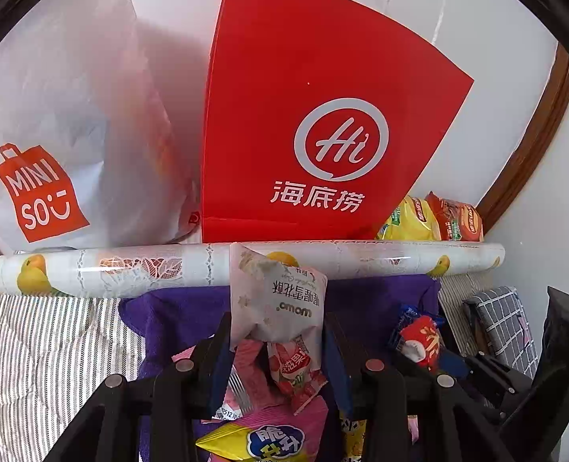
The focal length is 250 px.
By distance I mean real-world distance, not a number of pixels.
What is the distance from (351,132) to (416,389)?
184 mm

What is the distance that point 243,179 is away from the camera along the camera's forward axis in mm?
210

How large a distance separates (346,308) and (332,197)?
121 mm

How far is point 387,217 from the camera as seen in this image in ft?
0.94

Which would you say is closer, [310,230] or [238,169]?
[238,169]

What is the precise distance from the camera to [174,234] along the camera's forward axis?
251 mm

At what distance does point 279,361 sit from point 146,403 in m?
0.13

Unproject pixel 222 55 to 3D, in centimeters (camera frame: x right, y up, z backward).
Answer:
(-3.8, 11.4, -12.3)

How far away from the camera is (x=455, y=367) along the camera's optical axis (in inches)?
5.75

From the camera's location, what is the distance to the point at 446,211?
16.05 inches

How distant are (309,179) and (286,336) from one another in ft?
0.51

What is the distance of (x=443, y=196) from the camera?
47.3 cm

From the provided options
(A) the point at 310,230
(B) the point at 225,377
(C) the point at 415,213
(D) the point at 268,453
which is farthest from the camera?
(C) the point at 415,213

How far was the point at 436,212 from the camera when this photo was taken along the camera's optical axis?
0.42 metres

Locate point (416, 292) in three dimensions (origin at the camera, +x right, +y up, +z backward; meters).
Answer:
(0.170, -0.075, -0.272)

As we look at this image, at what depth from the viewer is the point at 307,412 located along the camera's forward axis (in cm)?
14.6

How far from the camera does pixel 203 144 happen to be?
175 millimetres

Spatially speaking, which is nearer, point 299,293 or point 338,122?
point 299,293

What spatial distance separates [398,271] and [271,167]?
189 mm

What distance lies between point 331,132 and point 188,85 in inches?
7.13

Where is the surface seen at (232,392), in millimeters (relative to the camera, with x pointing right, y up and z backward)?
(-34, -104, -131)

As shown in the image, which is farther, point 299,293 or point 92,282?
point 92,282

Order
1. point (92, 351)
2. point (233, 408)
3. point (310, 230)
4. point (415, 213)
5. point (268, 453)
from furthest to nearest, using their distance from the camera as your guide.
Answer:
1. point (415, 213)
2. point (310, 230)
3. point (92, 351)
4. point (233, 408)
5. point (268, 453)
